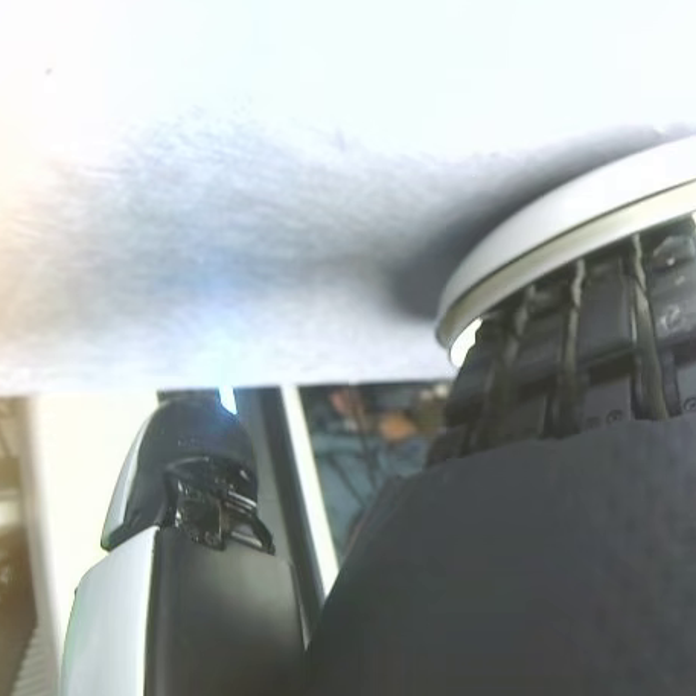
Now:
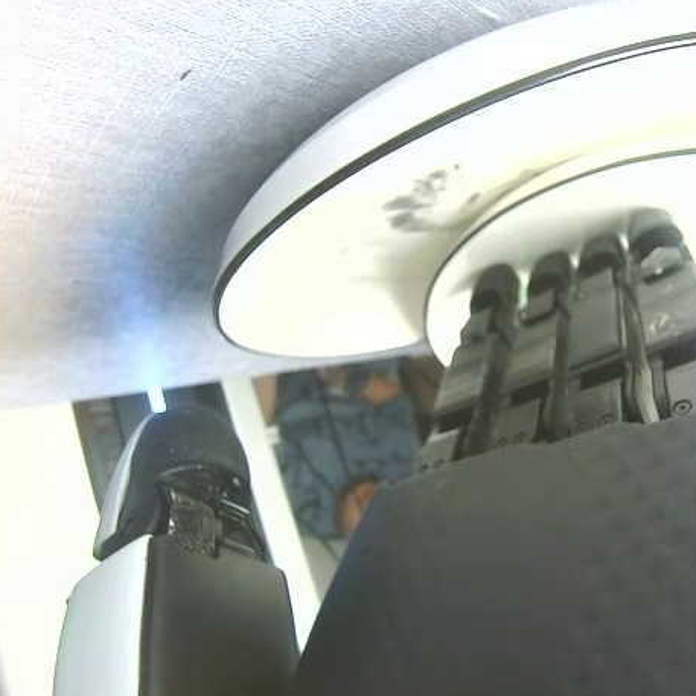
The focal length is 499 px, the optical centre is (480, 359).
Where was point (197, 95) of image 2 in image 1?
[510, 162]
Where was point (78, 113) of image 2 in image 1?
[448, 168]
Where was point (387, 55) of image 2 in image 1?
[618, 145]
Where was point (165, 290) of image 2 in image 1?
[388, 291]
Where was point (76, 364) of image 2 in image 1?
[285, 347]
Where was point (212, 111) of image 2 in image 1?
[510, 172]
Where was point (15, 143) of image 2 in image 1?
[405, 183]
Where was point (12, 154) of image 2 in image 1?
[398, 189]
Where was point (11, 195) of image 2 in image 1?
[373, 214]
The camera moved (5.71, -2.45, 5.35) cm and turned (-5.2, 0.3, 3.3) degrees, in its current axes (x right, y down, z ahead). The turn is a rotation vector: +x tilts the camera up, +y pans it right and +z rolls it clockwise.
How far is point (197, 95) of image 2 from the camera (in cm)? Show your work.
In image 1: (510, 162)
Lens distortion: small
With the camera's turn undone = (510, 162) rotated by (5.2, -0.3, -3.3) degrees = (495, 106)
Shift in x = 495 - 197 = 298 px
Pixels from centre = 495 - 480 = 15 px
Depth = (focal length · move right - pixels from centre · move ahead) / shift = (499 · 5.71 - 15 · 5.35) / 298 = (2849.29 - 80.25) / 298 = 2769.04 / 298 = 9.3 cm
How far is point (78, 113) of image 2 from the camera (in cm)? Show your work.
In image 1: (448, 168)
Lens distortion: small
With the camera's turn undone = (448, 168) rotated by (5.2, -0.3, -3.3) degrees = (431, 116)
Shift in x = 431 - 78 = 353 px
Pixels from centre = 431 - 480 = -49 px
Depth = (focal length · move right - pixels from centre · move ahead) / shift = (499 · 5.71 - (-49) · 5.35) / 353 = (2849.29 - (-262.15)) / 353 = 3111.44 / 353 = 8.8 cm
